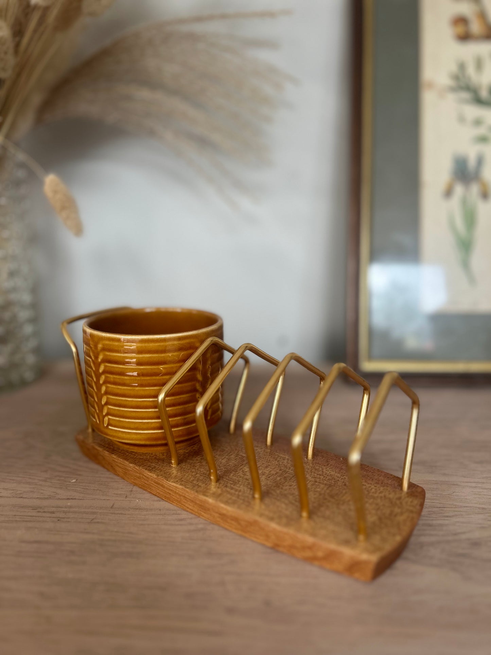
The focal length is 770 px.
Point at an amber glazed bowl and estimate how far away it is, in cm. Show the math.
Location: (146, 370)
Edges: (119, 442), (177, 310)
Size in pixels = √((177 - 119)² + (442 - 310)²) = 144 px
Physical size ≈ 8.4 cm
Depth = focal length · physical size / size in pixels = 770 · 8.4 / 144 = 44.9 cm
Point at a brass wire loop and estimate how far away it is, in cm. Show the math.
Location: (365, 439)
Edges: (358, 537), (400, 377)
Size in pixels = √((400 - 358)² + (537 - 377)²) = 165 px
Physical size ≈ 8.0 cm
Depth = focal length · physical size / size in pixels = 770 · 8.0 / 165 = 37.3 cm
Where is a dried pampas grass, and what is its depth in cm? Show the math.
Location: (178, 94)
Edges: (66, 76), (276, 108)
Size in pixels = √((276 - 66)² + (108 - 76)²) = 212 px
Physical size ≈ 16.3 cm
Depth = focal length · physical size / size in pixels = 770 · 16.3 / 212 = 59.2 cm
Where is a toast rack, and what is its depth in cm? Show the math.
Location: (278, 471)
Edges: (82, 395), (419, 513)
Size in pixels = √((419 - 82)² + (513 - 395)²) = 357 px
Physical size ≈ 19.1 cm
Depth = focal length · physical size / size in pixels = 770 · 19.1 / 357 = 41.2 cm
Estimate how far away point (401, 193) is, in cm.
60.5
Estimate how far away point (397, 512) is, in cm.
39.8
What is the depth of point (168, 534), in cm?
40.8
